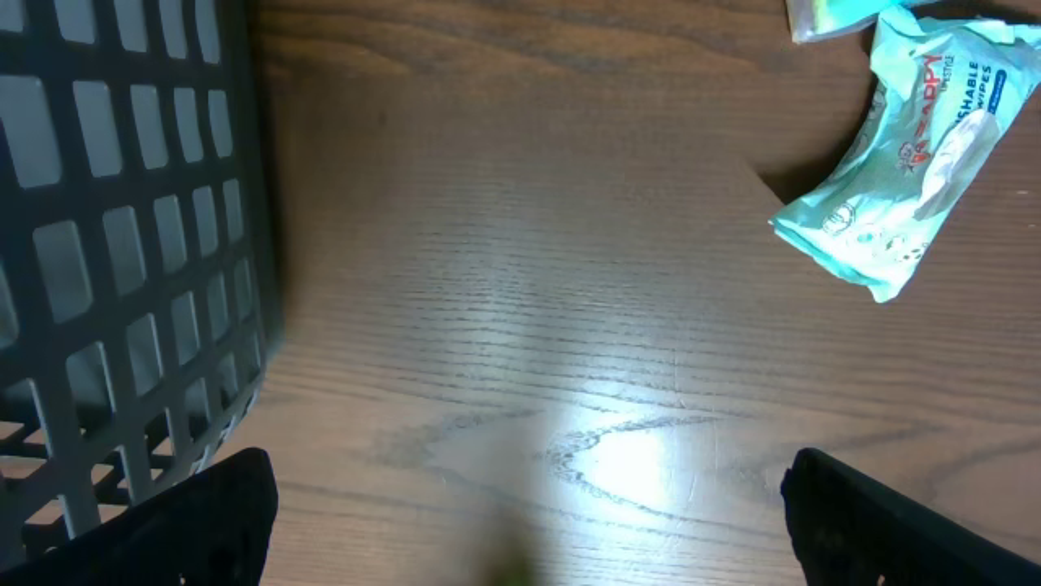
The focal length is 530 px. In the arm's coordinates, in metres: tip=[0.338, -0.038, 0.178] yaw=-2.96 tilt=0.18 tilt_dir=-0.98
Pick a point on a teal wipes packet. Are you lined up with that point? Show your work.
Teal wipes packet: pixel (955, 67)
Going straight down, the gripper lands at: (549, 253)
Offset right in the picture ≈ 0.152 m
Offset up in the picture ≈ 0.085 m
Picture right, in the arm's axes = (cos(yaw), sin(yaw)) = (cos(-2.96), sin(-2.96)) = (-0.984, -0.181)
Picture up, in the arm's axes = (-sin(yaw), cos(yaw)) = (0.181, -0.984)
Move = offset right × picture right + offset up × picture up = 0.152 × (-0.984, -0.181) + 0.085 × (0.181, -0.984) = (-0.134, -0.111) m
Goal = tip + move = (0.338, -0.038) + (-0.134, -0.111) = (0.204, -0.149) m
Length of the move = √((-0.134)² + (-0.111)²) = 0.174 m
Lined up (within 0.02 m)? 0.174 ≥ 0.02, so no
